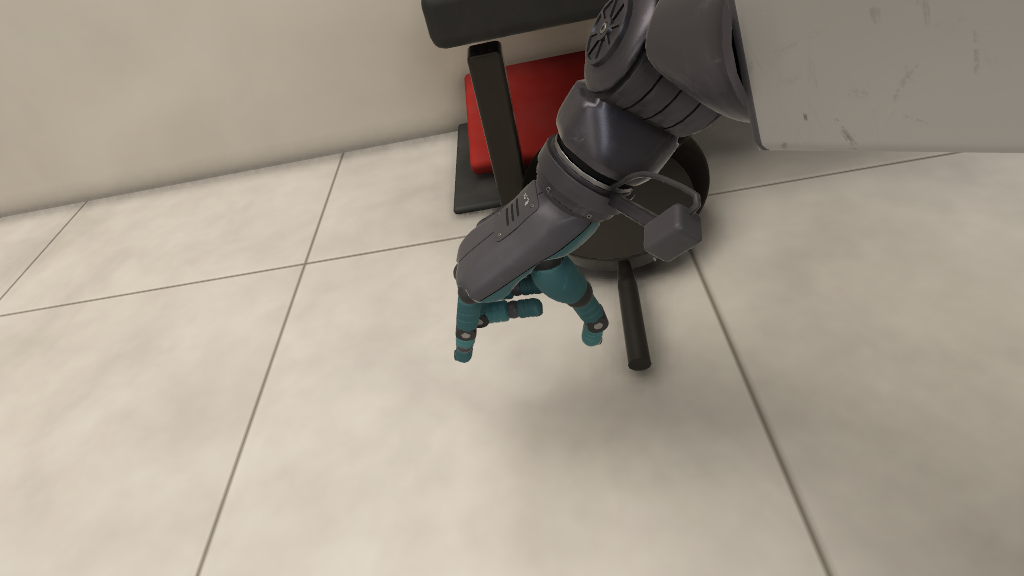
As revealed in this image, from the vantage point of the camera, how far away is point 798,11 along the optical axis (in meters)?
0.175

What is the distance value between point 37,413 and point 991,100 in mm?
871

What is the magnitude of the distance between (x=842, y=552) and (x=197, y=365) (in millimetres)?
673

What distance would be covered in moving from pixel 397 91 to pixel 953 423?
2.739ft

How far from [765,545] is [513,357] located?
0.915ft

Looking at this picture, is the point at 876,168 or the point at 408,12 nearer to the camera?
the point at 876,168

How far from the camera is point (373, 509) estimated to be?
1.600 ft

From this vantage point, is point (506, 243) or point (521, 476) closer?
point (506, 243)

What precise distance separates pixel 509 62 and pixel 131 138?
0.658m

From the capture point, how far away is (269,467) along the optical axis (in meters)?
0.539

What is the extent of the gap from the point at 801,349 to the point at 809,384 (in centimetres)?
4.0

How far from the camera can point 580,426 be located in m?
0.509

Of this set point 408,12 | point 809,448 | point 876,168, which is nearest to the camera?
point 809,448

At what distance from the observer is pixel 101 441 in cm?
60.1

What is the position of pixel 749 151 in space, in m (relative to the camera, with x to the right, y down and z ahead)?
(0.329, -0.189, 0.765)

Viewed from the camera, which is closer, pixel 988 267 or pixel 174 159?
pixel 988 267

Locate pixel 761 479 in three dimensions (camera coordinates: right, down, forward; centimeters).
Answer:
(20.1, 15.4, 44.6)

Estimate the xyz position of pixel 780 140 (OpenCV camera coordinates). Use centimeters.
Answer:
(9.9, -5.5, 20.5)

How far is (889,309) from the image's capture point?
0.539 metres

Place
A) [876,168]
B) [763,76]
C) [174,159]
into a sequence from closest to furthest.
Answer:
[763,76]
[876,168]
[174,159]

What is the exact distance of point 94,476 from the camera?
0.569m

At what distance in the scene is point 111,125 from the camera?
3.046 ft

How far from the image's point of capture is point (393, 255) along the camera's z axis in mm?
743
